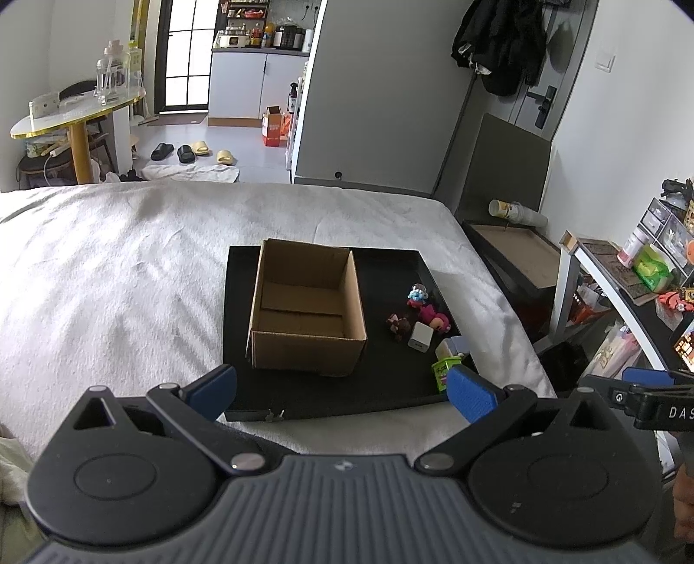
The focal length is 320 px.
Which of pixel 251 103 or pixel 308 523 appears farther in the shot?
pixel 251 103

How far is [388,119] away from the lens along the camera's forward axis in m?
1.699

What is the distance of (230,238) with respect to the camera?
699mm

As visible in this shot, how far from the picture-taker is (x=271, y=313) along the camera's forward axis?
537 mm

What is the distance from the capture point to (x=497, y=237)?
0.982m

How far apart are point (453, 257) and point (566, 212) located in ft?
2.198

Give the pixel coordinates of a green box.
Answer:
(441, 371)

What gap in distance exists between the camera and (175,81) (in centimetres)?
258.6

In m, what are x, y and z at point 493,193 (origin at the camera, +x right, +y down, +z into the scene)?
(0.565, -0.360, 1.082)

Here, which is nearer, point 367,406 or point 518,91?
point 367,406

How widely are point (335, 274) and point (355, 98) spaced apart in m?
1.447

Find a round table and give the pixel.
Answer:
(74, 117)

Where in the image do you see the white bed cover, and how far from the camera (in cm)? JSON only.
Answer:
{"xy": [109, 282], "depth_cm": 52.8}

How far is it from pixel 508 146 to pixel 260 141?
6.769 ft

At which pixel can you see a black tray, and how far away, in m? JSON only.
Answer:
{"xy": [304, 393], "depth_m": 0.455}

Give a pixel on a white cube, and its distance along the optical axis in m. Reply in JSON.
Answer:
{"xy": [420, 335], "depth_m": 0.564}

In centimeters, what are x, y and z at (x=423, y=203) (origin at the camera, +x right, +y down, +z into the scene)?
(26.1, -27.8, 99.8)

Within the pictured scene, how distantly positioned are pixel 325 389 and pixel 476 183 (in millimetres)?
941

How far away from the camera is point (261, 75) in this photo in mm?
2372

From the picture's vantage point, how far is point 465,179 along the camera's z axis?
104.5 centimetres

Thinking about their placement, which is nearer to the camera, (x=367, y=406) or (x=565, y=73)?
(x=367, y=406)

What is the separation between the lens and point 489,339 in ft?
1.963
